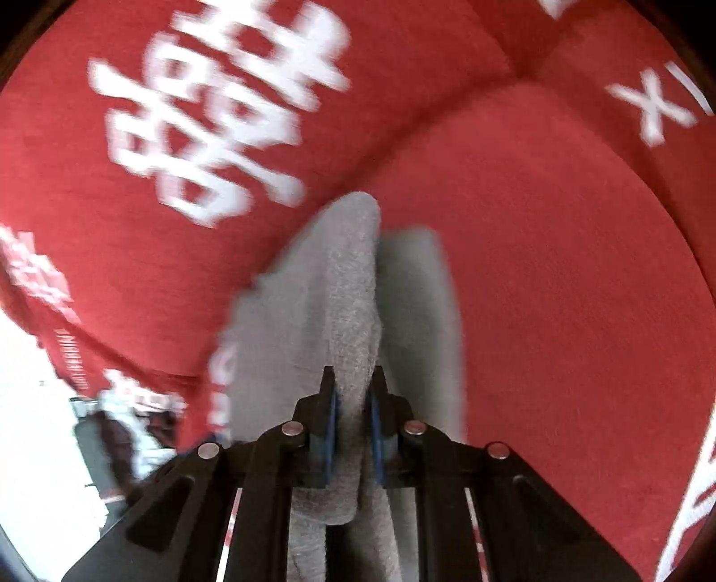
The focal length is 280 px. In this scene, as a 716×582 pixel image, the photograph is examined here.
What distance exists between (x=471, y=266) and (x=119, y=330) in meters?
0.44

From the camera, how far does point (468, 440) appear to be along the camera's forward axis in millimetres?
117

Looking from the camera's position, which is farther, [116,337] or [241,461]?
[116,337]

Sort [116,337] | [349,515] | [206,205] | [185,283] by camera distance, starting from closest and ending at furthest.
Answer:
[349,515]
[206,205]
[185,283]
[116,337]

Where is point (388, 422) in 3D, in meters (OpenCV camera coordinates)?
(0.011, 0.038, 0.082)

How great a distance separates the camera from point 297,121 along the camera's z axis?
0.14 m

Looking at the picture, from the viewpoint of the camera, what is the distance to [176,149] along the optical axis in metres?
0.14

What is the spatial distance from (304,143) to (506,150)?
5.03 inches

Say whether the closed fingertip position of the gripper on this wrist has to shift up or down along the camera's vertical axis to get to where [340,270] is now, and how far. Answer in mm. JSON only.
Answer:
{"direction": "up", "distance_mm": 53}

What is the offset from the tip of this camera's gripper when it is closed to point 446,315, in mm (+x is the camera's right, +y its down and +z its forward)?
(47, -31, 5)

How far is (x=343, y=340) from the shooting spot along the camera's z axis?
120mm

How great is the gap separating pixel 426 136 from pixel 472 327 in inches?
5.71

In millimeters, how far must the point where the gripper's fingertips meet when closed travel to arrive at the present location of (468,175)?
139

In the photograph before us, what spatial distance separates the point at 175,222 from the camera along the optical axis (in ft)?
0.57

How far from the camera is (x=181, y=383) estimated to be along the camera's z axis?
1.709 feet

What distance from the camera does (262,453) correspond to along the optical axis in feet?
0.21

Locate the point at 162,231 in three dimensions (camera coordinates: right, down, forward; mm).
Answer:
(-154, -59, 179)

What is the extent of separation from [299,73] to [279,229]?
5.06 inches

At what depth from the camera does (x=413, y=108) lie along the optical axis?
147mm

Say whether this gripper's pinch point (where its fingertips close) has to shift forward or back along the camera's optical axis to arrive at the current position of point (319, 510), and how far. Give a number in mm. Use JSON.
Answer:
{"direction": "back", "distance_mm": 36}

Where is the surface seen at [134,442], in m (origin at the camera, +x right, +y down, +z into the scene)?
(-0.749, 0.478, 0.631)

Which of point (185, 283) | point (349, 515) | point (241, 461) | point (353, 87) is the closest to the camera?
point (241, 461)

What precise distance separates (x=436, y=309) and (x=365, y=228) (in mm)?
55

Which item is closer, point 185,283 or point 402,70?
point 402,70

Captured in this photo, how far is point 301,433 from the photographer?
0.251 ft

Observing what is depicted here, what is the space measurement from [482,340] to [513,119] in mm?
150

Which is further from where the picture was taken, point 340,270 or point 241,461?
point 340,270
